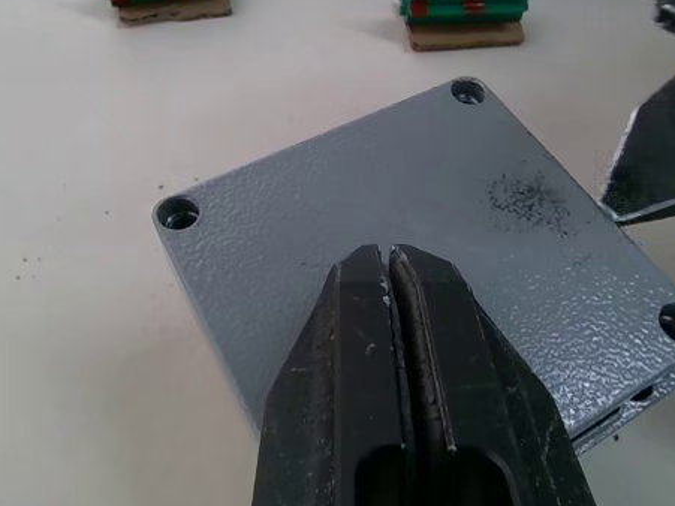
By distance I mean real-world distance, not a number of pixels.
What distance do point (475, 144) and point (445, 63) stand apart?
3.85 inches

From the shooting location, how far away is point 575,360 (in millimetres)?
99

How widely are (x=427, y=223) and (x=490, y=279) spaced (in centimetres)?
1.5

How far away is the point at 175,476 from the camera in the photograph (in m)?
0.136

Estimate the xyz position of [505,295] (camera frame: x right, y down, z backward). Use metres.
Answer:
(0.030, 0.007, -0.106)

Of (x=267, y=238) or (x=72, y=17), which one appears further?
(x=72, y=17)

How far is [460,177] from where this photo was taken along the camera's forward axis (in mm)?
117

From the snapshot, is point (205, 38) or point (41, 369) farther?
point (205, 38)

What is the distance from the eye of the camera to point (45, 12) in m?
0.206

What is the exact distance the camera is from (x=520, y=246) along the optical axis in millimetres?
110

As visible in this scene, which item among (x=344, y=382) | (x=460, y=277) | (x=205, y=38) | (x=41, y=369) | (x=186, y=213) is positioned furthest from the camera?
(x=205, y=38)

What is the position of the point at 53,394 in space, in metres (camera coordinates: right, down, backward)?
(-0.068, 0.034, -0.141)

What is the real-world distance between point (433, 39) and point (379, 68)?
2.3 cm

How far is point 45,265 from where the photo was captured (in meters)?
0.158

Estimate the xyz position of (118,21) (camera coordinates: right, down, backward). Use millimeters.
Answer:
(-79, -83, -207)

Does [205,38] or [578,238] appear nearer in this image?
[578,238]

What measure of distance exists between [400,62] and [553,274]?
124 millimetres

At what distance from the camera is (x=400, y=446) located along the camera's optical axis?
6.0 centimetres

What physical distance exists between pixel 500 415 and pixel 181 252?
66mm

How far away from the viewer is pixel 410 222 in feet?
0.365

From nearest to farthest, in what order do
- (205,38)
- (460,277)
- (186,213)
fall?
(460,277)
(186,213)
(205,38)

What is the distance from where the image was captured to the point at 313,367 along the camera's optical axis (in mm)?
70

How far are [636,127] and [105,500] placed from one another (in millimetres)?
142
